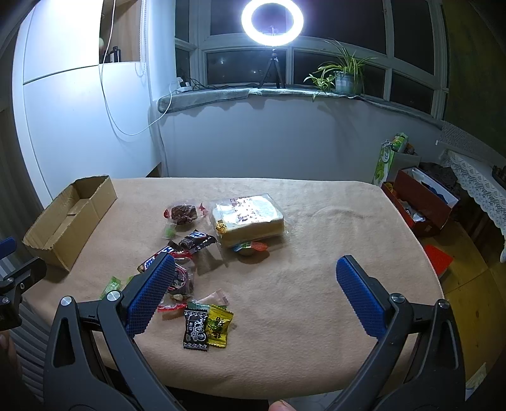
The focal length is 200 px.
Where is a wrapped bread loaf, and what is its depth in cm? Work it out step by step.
Position in the image: (248, 217)
Opposite edges: (214, 226), (280, 211)
Apparent span = √((280 - 214)² + (226 - 211)²) = 68 px
True span ≈ 10.6 cm
Distance = focal length × true span / apparent span = 200 × 10.6 / 68 = 31.2 cm
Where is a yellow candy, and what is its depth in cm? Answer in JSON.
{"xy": [218, 325], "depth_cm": 18.1}
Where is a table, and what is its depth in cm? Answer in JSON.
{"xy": [316, 284], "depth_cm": 23.3}
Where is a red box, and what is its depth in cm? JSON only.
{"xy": [420, 205], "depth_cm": 57.2}
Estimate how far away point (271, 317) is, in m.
0.199
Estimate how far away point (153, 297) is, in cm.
7.6
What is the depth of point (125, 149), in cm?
61.9
